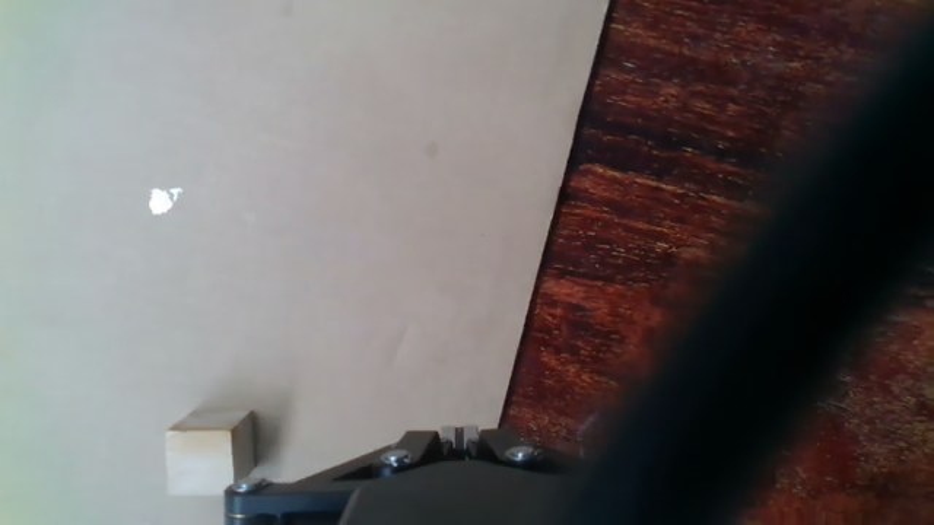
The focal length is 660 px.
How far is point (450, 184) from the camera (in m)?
0.322
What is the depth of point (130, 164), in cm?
32.2
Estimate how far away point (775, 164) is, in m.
0.328
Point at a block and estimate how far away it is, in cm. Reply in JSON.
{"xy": [209, 439], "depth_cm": 30.2}
